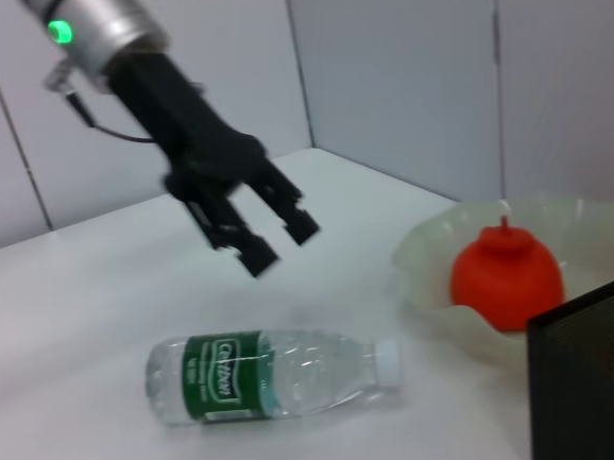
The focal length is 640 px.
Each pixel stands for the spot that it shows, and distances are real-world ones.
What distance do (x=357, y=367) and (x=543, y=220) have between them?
241 millimetres

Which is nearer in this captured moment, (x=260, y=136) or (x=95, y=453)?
(x=95, y=453)

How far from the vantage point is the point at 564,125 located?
0.572 m

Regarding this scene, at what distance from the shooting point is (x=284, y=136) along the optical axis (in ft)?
3.206

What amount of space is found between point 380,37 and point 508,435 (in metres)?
0.496

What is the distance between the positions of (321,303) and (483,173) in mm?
235

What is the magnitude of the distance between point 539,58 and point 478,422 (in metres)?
0.325

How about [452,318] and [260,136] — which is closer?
[452,318]

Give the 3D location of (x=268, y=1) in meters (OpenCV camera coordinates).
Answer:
(-0.054, -0.317, 0.897)

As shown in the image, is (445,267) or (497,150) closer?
(445,267)

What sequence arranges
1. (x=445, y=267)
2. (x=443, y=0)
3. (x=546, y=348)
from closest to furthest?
1. (x=546, y=348)
2. (x=445, y=267)
3. (x=443, y=0)

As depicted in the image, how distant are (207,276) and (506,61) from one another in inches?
14.35

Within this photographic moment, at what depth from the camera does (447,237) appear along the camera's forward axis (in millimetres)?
575

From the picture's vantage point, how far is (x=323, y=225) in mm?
742

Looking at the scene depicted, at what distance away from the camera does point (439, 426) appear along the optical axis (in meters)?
0.434

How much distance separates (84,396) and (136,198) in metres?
0.426

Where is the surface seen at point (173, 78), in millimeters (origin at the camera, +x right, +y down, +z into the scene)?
(-87, -99, 421)

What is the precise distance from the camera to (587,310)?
35.2cm

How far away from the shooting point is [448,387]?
467mm

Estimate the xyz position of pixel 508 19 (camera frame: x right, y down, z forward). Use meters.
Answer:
(0.182, -0.191, 0.586)

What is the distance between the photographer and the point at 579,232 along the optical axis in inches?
22.12

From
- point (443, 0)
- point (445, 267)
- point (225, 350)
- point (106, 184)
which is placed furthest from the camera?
point (106, 184)

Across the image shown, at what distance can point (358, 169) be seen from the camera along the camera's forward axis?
34.82 inches
